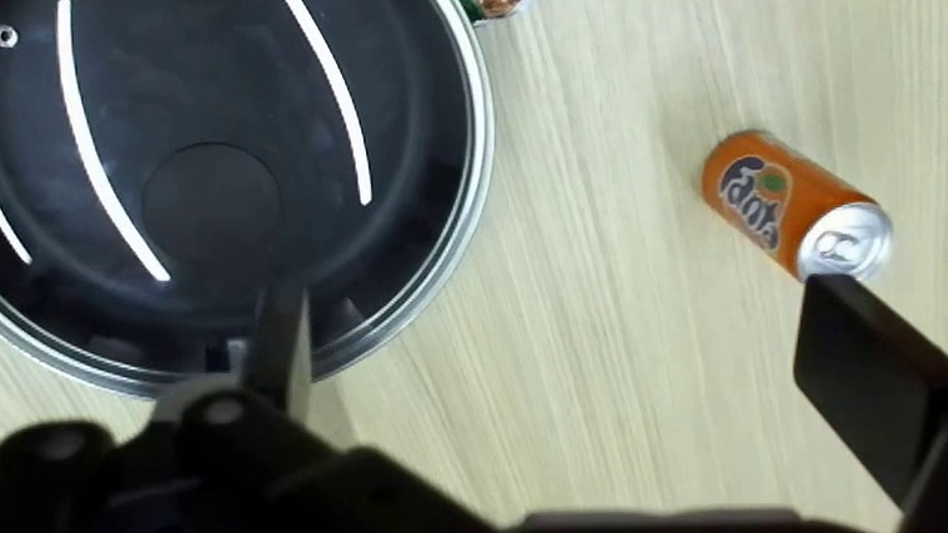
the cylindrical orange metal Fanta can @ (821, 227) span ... 116 mm
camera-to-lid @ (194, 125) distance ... 490 mm
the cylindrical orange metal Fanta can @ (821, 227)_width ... 53 mm
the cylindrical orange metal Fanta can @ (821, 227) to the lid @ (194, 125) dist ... 325 mm
